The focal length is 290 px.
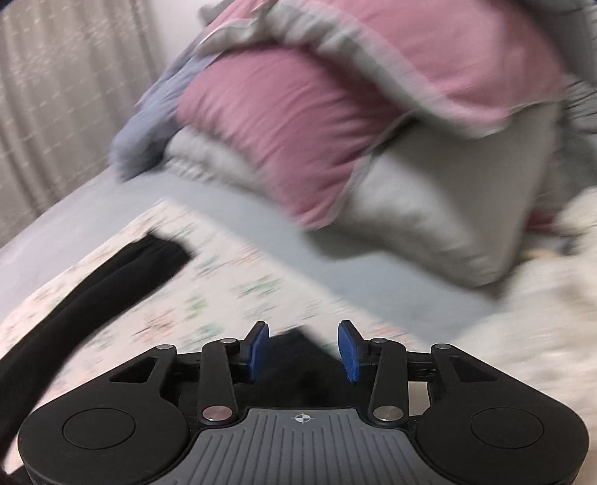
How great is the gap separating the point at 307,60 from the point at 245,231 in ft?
0.746

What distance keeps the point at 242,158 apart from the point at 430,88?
0.313 m

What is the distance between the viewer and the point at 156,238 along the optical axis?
36.6 cm

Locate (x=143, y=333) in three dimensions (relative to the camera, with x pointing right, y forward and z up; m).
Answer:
(-0.168, 0.273, -0.095)

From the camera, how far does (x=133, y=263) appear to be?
32.6 centimetres

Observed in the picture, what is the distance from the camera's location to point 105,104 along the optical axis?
5.120 ft

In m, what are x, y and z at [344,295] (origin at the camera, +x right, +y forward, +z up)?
(0.043, 0.266, -0.049)

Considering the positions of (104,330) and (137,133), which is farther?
(137,133)

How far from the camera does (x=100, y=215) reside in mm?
598

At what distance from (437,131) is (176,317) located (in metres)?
0.324

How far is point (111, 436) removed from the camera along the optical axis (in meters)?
0.041

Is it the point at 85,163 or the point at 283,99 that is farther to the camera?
the point at 85,163

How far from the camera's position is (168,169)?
70.9 centimetres

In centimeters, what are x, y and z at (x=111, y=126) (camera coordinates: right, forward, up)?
(-133.4, 165.7, 84.2)

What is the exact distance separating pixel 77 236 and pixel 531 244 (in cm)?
83.5

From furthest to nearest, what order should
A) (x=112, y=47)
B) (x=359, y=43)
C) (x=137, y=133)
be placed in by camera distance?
1. (x=112, y=47)
2. (x=137, y=133)
3. (x=359, y=43)

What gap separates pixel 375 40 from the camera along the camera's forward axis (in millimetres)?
146

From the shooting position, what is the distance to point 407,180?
0.232 meters

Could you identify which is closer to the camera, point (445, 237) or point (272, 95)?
point (445, 237)

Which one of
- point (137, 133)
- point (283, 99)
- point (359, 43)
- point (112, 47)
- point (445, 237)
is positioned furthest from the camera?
point (112, 47)

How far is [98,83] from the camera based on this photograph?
1.455 m

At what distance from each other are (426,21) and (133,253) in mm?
397

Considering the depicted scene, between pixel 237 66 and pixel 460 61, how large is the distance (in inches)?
12.21
